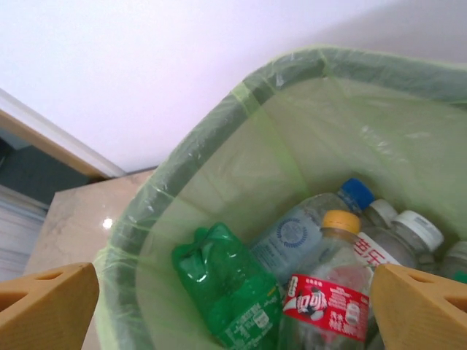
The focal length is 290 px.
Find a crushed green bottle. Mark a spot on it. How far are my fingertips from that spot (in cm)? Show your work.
Where the fingertips would meet: at (233, 276), depth ≈ 9.4 cm
Crushed green bottle: at (233, 292), depth ≈ 23.5 cm
Ahead = object depth - fingertip depth = 23.5 - 9.4 = 14.1 cm
Right of the fingertips ≈ 0.1 cm
Down from the fingertips ≈ 6.4 cm
Total distance = sqrt(ahead^2 + right^2 + down^2) = sqrt(14.1^2 + 0.1^2 + 6.4^2) = 15.5 cm
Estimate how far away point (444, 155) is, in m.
0.197
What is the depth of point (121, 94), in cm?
53.0
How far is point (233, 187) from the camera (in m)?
0.267
